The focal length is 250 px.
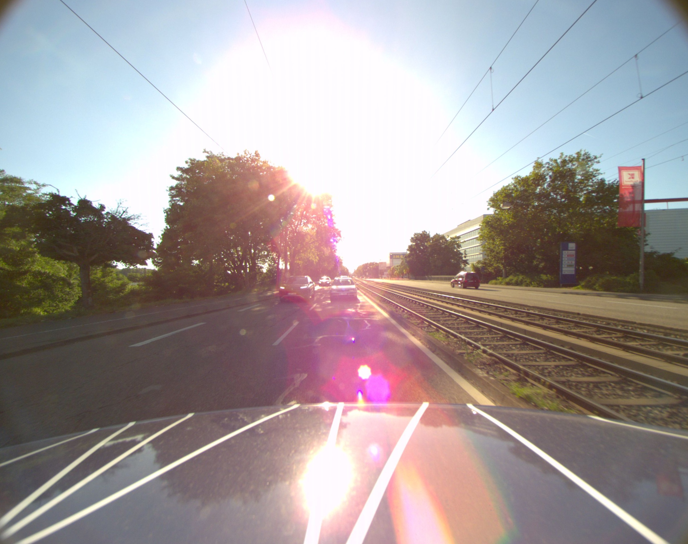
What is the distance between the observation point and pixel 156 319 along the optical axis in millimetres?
9522

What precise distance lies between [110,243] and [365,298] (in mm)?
13789

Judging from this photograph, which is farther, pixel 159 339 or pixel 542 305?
pixel 542 305

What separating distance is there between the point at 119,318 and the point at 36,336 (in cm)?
277

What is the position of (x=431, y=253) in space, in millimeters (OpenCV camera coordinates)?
(27292, -5547, 78546)

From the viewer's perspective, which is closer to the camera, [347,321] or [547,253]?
[347,321]

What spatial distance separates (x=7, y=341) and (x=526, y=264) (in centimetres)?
3979

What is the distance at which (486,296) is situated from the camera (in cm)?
1885

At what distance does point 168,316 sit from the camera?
33.5 ft

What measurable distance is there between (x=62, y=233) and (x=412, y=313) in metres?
15.4

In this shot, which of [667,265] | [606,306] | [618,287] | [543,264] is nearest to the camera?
[606,306]

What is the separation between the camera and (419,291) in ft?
85.3

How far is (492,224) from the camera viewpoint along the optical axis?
29535mm

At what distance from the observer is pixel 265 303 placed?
15690 millimetres

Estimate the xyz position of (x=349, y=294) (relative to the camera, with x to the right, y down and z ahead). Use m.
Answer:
(0.38, 1.54, 16.83)

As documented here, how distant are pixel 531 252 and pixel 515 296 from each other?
17.2 m

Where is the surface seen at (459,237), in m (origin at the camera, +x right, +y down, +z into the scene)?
(32.50, -9.56, 71.38)

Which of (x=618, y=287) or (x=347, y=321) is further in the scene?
(x=618, y=287)

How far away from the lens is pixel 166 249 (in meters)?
35.3

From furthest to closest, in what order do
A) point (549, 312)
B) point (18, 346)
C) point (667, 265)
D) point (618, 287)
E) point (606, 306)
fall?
point (667, 265) → point (618, 287) → point (606, 306) → point (549, 312) → point (18, 346)

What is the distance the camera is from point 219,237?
62.5 ft

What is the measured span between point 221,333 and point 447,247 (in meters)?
70.5

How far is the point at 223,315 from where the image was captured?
1134cm
